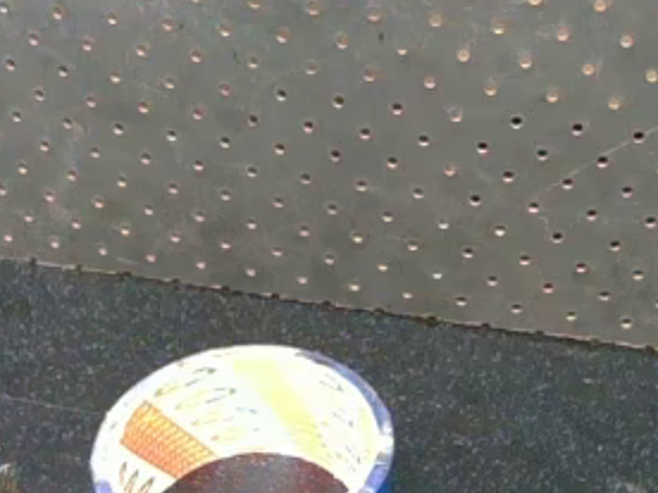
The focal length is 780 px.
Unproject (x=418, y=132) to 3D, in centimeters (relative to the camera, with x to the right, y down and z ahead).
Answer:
(3.9, -4.9, 33.0)

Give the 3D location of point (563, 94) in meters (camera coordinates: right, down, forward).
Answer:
(0.095, -0.061, 0.308)

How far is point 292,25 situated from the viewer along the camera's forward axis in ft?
1.059

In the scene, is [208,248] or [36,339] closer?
[36,339]

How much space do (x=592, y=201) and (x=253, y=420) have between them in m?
0.166

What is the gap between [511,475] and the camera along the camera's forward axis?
29.3 centimetres

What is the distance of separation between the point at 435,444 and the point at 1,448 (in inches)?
6.50

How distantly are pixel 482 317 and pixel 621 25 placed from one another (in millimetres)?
146

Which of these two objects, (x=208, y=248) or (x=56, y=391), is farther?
(x=208, y=248)

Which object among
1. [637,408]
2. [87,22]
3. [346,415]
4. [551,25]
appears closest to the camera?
[346,415]

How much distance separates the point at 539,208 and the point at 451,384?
0.085m

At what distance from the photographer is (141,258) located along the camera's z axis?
1.310 feet

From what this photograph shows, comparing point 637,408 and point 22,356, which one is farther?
point 22,356

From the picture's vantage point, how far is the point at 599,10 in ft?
0.951

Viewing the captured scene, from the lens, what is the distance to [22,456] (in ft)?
0.986

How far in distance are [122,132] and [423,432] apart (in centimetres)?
19.3

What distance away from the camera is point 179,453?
27.4 cm

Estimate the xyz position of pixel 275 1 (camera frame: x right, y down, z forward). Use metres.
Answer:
(-0.021, -0.101, 0.320)

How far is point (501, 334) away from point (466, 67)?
0.128m

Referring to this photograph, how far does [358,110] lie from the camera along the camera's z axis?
0.333 metres

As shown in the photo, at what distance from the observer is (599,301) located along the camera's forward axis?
0.347 meters

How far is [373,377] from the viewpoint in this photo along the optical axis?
0.338 meters

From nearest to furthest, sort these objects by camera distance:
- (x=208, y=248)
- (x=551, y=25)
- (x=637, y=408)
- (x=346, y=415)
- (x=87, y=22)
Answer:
1. (x=346, y=415)
2. (x=551, y=25)
3. (x=637, y=408)
4. (x=87, y=22)
5. (x=208, y=248)
